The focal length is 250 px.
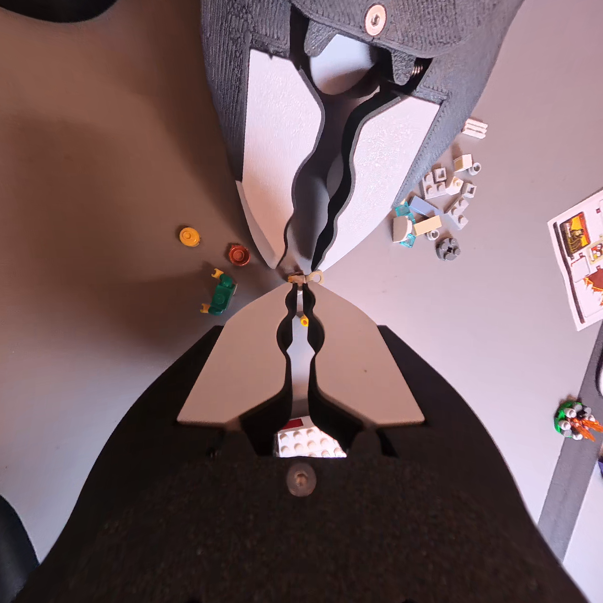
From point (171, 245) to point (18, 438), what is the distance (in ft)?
0.456

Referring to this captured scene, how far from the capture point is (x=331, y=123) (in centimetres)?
15.4

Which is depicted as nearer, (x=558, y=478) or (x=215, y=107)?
(x=215, y=107)

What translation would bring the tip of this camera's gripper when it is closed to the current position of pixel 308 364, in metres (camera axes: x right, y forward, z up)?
(0.006, 0.029, -0.051)

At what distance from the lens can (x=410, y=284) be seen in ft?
0.583

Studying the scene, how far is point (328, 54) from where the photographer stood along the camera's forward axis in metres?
0.096

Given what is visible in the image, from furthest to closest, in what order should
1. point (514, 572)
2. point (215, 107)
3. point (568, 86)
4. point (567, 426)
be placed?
point (567, 426), point (568, 86), point (215, 107), point (514, 572)

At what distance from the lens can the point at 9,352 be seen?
13.7cm

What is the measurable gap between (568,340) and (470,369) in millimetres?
94

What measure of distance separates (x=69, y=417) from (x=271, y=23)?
0.208m

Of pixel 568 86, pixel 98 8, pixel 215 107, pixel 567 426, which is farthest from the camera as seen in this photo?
pixel 567 426

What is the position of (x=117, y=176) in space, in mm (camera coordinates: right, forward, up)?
(-99, 136, 68)

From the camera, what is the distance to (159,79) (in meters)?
0.134

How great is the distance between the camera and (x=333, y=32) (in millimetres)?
75

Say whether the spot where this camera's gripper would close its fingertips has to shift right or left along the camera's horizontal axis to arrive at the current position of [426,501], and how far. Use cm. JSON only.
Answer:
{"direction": "right", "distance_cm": 2.4}

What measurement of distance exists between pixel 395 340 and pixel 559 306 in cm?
21.0

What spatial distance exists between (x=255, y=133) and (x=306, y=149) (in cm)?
1.9

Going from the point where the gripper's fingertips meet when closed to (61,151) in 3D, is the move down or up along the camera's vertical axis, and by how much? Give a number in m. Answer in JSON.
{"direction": "up", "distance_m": 0.069}

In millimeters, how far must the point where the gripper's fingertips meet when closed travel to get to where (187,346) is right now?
79

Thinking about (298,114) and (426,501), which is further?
(298,114)

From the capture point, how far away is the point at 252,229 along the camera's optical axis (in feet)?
0.411

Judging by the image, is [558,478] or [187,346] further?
[558,478]

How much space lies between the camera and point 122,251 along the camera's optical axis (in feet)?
0.464

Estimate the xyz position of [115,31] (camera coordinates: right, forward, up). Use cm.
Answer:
(-9.4, 12.8, 13.7)

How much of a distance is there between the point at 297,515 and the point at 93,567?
32mm

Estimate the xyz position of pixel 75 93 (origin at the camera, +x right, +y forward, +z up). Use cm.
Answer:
(-11.5, 12.8, 10.6)

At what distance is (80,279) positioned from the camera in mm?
139
